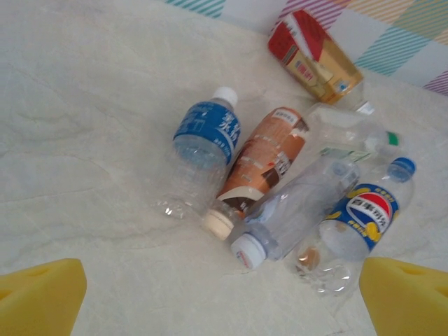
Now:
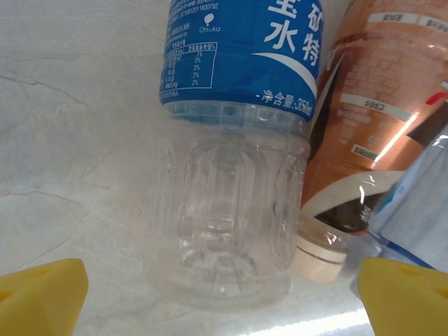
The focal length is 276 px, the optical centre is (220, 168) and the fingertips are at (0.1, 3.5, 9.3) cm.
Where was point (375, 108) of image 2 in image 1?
[251, 162]
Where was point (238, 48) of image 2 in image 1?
[210, 124]
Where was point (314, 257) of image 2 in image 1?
[219, 220]
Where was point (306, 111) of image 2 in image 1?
[227, 153]
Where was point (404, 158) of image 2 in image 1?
[260, 185]
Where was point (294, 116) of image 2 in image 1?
[223, 152]
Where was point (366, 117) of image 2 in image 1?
[248, 165]
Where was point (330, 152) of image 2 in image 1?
[234, 177]
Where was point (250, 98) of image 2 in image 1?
[210, 139]
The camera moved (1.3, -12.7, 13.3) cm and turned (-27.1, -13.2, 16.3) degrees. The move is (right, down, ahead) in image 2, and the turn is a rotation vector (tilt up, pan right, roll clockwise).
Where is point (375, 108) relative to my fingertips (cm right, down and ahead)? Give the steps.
In image 1: (251, 162)
Lens distortion: small
Without the rotation = (251, 162) rotated by (27.1, 13.2, -16.3) degrees = (304, -6)
Disparity in y = -6 - 108 = -114 px
Pixels from centre = -6 - 168 = -174 px
Depth = (focal length * move down - pixels from centre * move ahead) / disparity = (276 * (-12.7) - (-174) * 13.3) / (-114) = (-3505.2 - (-2314.2)) / (-114) = -1191 / (-114) = 10.4 cm
Right of the camera = (x - centre x) * depth / focal length = (375 - 220) * 10.4 / 276 = 5.8 cm
Down from the camera = (y - centre y) * depth / focal length = (108 - 168) * 10.4 / 276 = -2.3 cm
From the fingertips = (right, down, depth) - fingertips = (5.8, -2.3, 10.4) - (0.1, 3.5, 9.3) = (5.7, -5.8, 1.1) cm
If I closed now, would that point be between the fingertips? no
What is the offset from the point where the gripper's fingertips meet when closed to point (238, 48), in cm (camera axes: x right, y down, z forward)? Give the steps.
In image 1: (210, 124)
Lens distortion: small
Without the rotation = (210, 124) rotated by (27.1, 13.2, -16.3) degrees = (243, -38)
Disparity in y = -38 - 48 = -86 px
Pixels from centre = -38 - 168 = -206 px
Depth = (focal length * move down - pixels from centre * move ahead) / disparity = (276 * (-12.7) - (-206) * 13.3) / (-86) = (-3505.2 - (-2739.8)) / (-86) = -765.4 / (-86) = 8.9 cm
Right of the camera = (x - centre x) * depth / focal length = (238 - 220) * 8.9 / 276 = 0.6 cm
Down from the camera = (y - centre y) * depth / focal length = (48 - 168) * 8.9 / 276 = -3.9 cm
From the fingertips = (right, down, depth) - fingertips = (0.6, -3.9, 8.9) - (0.1, 3.5, 9.3) = (0.5, -7.4, -0.4) cm
If I closed now, would that point be between the fingertips? no
